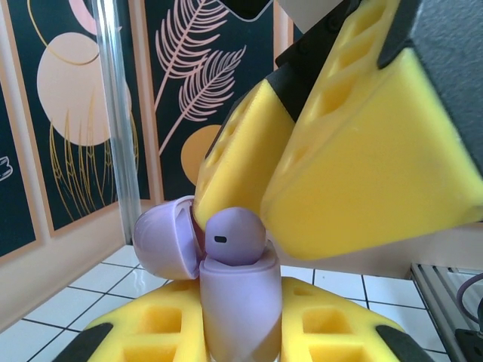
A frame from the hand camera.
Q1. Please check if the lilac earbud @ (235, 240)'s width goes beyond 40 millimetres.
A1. nope

